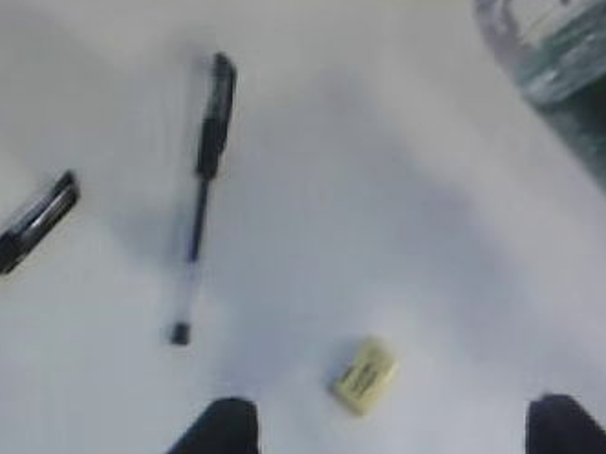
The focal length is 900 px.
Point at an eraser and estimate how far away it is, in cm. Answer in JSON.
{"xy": [363, 383], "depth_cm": 43.7}
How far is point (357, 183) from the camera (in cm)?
48.7
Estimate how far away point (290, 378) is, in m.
0.432
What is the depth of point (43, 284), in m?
0.393
